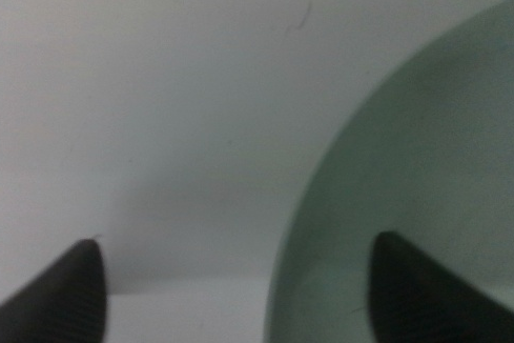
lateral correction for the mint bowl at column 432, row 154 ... right
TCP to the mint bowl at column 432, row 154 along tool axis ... 0.035 m
